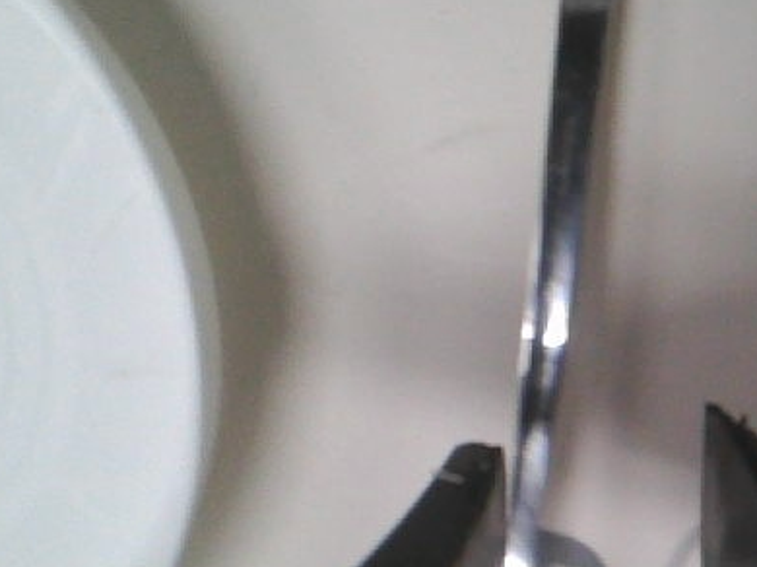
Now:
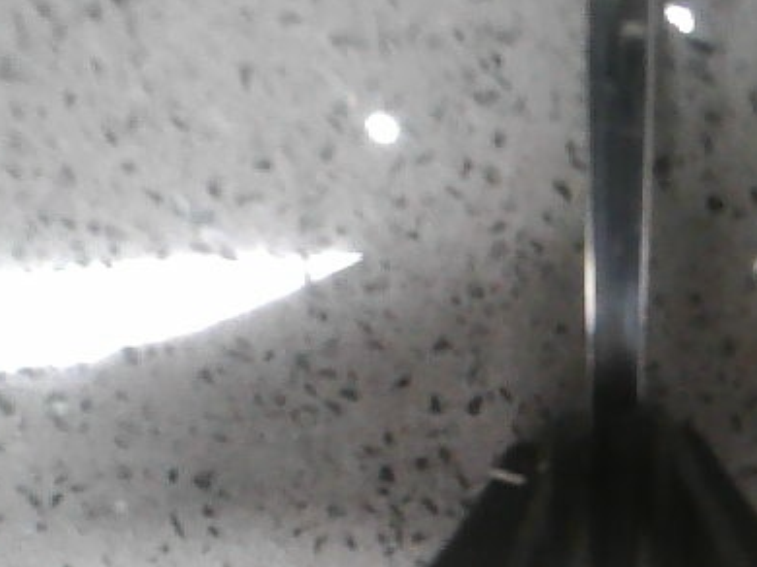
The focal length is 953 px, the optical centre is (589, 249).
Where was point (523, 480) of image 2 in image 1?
on the gripper
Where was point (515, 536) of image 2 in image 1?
on the gripper
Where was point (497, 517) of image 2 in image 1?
on the gripper
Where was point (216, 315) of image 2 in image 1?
out of view
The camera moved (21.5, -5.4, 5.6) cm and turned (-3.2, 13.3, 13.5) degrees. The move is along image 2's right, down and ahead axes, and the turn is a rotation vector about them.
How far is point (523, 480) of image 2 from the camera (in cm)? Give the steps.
Match in image 1: it moves with the camera, so can't triangulate
Depth ≈ 10.1 cm
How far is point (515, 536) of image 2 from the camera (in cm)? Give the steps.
Match in image 1: it moves with the camera, so can't triangulate
Depth ≈ 8.9 cm
